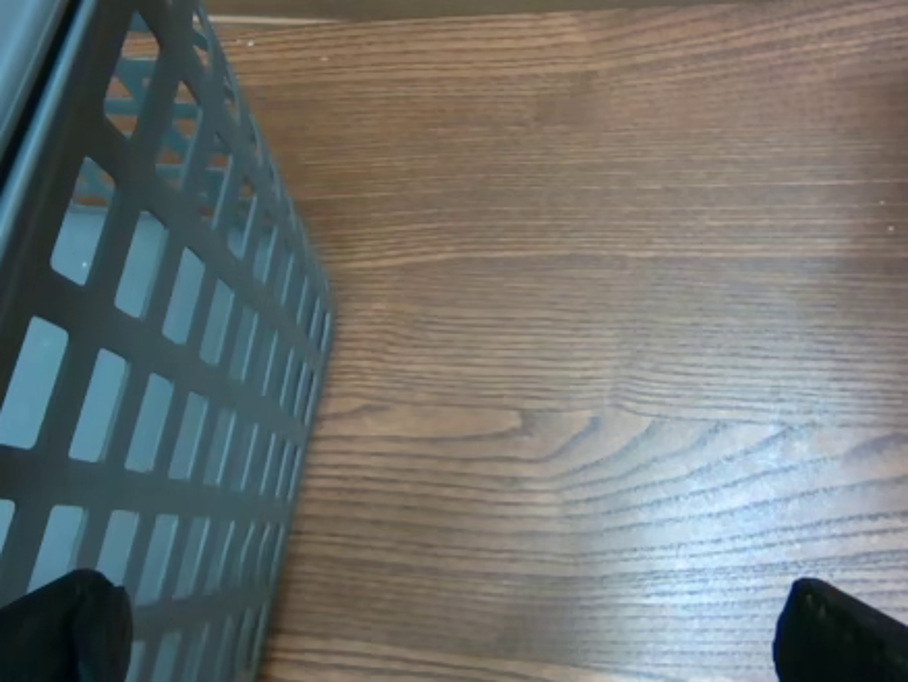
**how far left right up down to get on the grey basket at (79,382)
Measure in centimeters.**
In the plane at right angles to the fingers, the tool must move to align with the grey basket at (79,382) by 7.6 centimetres left and 0.7 centimetres up.

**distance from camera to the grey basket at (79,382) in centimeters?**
Along the camera's viewing axis, the grey basket at (79,382) is 14.3 centimetres out.

